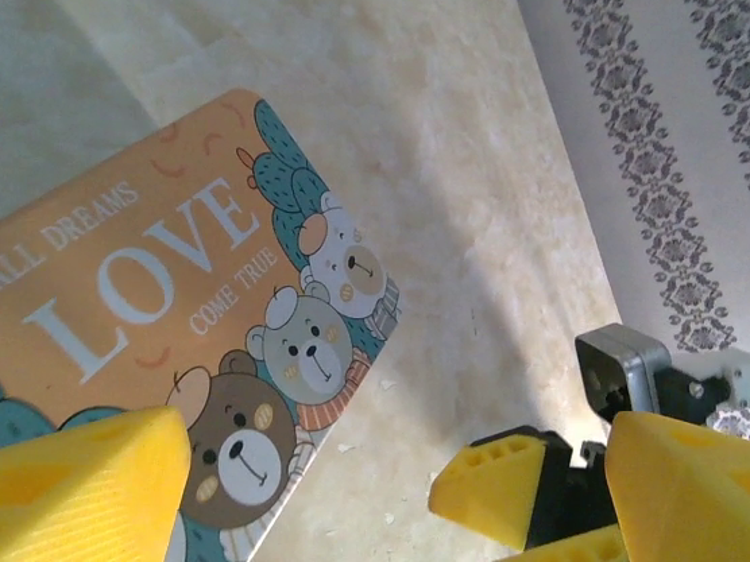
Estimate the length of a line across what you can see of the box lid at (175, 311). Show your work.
Physical size ~ 13.3 cm
Opposite edges: (15, 214), (343, 412)
Size in the image = sqrt((343 - 15)**2 + (412 - 214)**2) = 383 px
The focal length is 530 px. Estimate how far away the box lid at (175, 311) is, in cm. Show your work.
Distance = focal length * physical size / size in the image = 530 * 13.3 / 383 = 18.4 cm
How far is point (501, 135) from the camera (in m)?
0.553
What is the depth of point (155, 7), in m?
0.285
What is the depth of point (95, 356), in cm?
15.4
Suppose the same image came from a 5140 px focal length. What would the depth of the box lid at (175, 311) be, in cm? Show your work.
Distance = focal length * physical size / size in the image = 5140 * 13.3 / 383 = 178.5 cm
